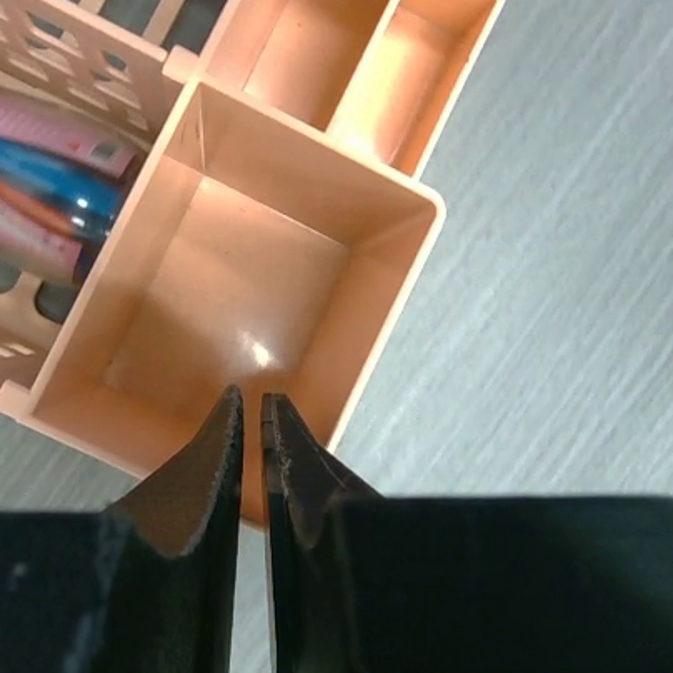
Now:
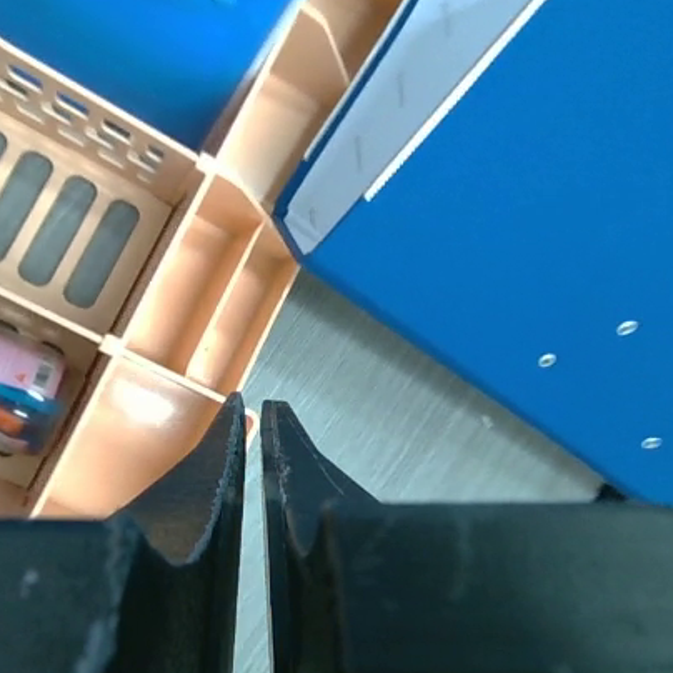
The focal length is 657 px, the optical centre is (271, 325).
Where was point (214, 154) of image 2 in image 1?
out of view
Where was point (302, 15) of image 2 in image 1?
out of view
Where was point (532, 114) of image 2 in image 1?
out of view
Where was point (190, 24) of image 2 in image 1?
out of view
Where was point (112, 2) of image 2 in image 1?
out of view
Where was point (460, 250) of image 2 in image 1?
out of view
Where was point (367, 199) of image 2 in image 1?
out of view
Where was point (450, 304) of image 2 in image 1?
out of view
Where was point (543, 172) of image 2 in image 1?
out of view
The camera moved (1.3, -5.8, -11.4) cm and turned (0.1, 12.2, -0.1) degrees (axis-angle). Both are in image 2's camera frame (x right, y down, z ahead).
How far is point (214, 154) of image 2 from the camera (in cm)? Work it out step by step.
Match in image 1: out of view, so can't triangulate
Depth by eye ~ 26.7 cm
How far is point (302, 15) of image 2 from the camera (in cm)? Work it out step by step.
Match in image 1: out of view, so can't triangulate
Depth by eye ~ 27.0 cm
